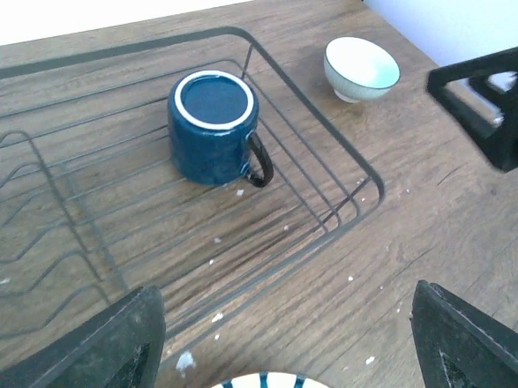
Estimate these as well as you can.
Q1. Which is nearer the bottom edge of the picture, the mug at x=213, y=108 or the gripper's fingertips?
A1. The gripper's fingertips.

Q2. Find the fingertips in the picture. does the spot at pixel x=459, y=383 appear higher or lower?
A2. Lower.

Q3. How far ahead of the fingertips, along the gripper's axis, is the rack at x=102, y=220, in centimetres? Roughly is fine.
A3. 22 centimetres.

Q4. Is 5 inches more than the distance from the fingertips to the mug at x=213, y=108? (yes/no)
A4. No.

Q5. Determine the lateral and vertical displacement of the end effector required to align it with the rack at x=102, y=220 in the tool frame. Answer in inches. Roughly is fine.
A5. Left: 7 inches; down: 4 inches.

